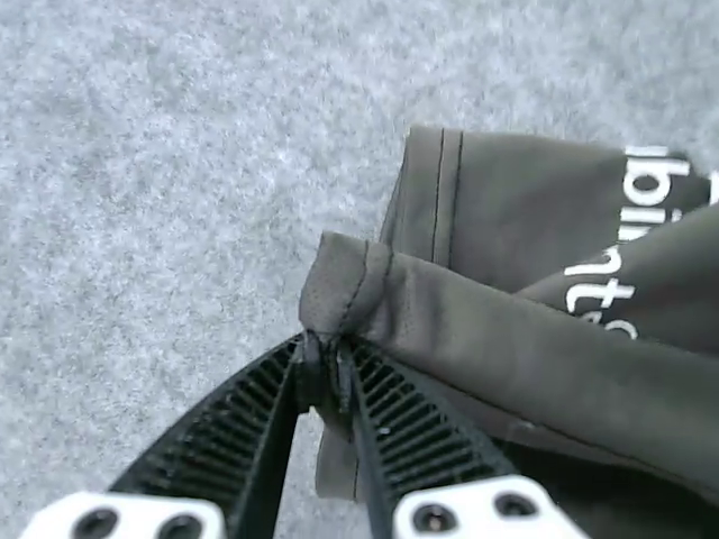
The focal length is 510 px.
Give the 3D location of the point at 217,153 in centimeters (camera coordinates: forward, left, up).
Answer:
(21.9, 5.5, 4.7)

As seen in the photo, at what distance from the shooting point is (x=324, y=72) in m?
0.217

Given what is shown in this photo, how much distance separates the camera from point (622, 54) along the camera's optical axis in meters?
0.197

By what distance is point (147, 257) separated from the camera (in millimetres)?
214

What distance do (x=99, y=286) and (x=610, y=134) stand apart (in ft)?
0.693

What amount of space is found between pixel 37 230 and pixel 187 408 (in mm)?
107

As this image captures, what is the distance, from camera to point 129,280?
0.701ft

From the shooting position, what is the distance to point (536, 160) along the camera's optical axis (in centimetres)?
16.8

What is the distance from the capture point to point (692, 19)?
7.71 inches

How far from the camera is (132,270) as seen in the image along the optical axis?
0.215 m

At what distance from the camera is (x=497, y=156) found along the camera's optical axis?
16.9 centimetres

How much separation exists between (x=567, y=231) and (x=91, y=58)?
22.2cm

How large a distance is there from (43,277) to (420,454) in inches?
7.80

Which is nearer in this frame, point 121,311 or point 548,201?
point 548,201

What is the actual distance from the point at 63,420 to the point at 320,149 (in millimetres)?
150

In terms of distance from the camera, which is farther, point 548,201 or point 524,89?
point 524,89

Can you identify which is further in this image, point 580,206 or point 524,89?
point 524,89

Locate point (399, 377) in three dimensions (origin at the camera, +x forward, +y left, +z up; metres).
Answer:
(0.110, -0.011, -0.025)

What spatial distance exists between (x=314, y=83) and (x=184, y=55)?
0.063m

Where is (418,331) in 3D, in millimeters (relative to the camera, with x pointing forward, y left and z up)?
(132, -19, -18)

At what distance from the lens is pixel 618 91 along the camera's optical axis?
194mm
